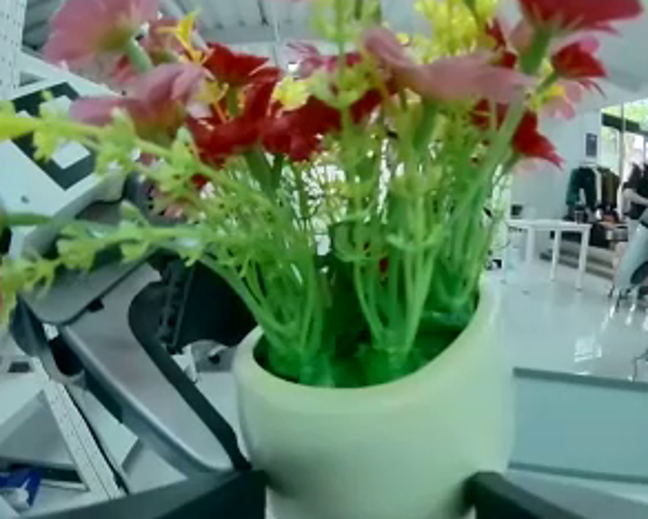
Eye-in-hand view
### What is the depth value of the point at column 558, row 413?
approx. 15.1 inches

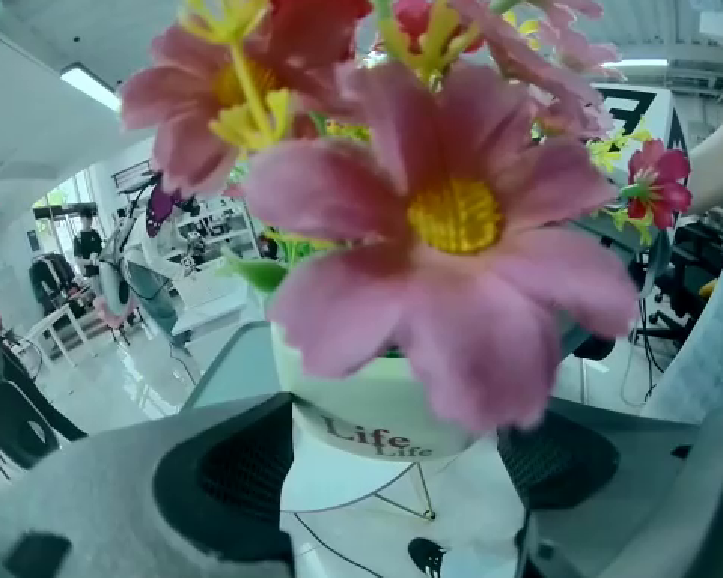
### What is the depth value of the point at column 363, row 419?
approx. 2.7 inches

